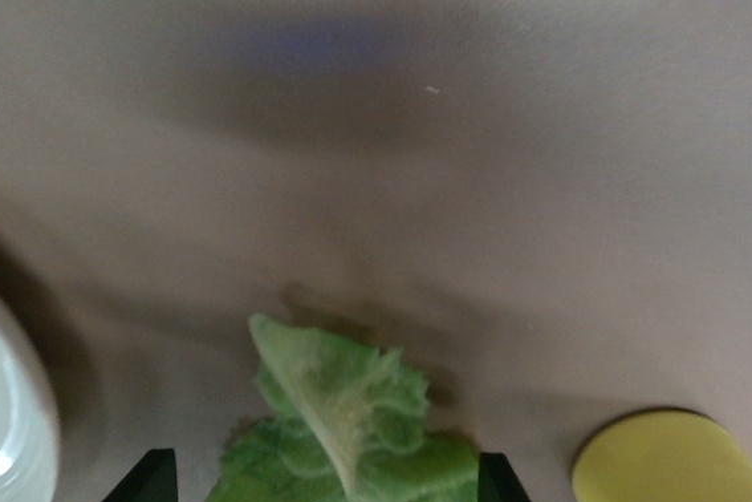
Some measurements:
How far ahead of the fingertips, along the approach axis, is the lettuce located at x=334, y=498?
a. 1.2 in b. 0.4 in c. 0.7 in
a
